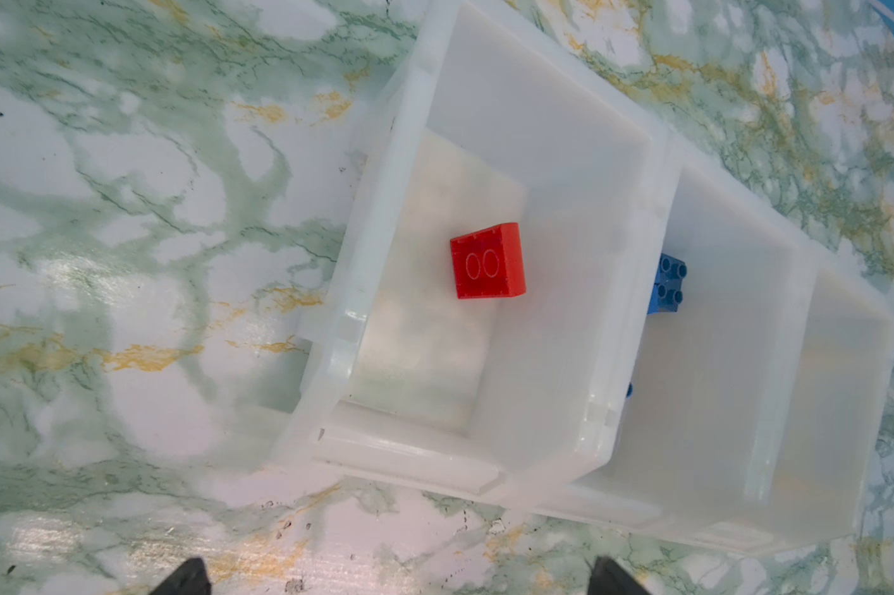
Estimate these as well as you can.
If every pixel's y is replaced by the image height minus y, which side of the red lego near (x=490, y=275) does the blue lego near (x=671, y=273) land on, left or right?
right
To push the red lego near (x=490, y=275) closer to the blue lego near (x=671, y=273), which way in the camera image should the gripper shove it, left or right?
right
